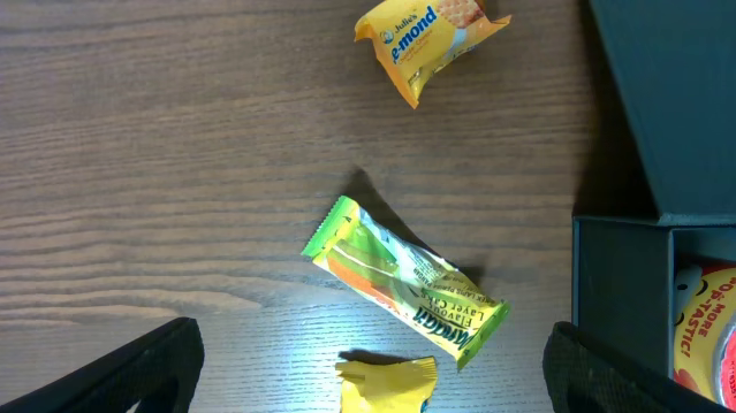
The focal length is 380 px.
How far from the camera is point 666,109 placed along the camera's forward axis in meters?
0.177

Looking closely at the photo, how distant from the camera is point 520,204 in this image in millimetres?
237

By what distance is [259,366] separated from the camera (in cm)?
25.5

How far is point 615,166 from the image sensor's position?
9.12 inches

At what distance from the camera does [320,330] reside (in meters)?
0.250

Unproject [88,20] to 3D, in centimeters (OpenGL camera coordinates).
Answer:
(-19.2, 12.8, -25.6)

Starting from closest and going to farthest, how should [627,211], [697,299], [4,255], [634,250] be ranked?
[697,299] < [634,250] < [627,211] < [4,255]

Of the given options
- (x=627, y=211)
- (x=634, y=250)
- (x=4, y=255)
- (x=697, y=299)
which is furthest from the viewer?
(x=4, y=255)

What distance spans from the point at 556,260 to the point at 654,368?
81 millimetres

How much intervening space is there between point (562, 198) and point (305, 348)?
19.4cm

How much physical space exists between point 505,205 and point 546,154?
4.1 cm

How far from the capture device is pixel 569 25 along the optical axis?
0.758ft

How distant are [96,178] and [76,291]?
0.081 meters

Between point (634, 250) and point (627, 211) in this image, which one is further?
point (627, 211)

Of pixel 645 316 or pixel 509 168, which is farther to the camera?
pixel 509 168

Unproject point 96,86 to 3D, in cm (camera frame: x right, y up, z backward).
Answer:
(-18.7, 8.3, -25.7)

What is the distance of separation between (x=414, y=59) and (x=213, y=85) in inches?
5.30

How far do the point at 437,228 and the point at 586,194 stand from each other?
96 millimetres

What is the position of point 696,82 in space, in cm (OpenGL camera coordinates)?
(16.3, 6.2, -18.3)

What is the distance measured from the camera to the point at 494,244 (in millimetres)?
239

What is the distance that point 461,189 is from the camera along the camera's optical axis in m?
0.240

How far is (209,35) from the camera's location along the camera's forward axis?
0.249m

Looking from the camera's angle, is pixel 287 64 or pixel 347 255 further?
pixel 287 64
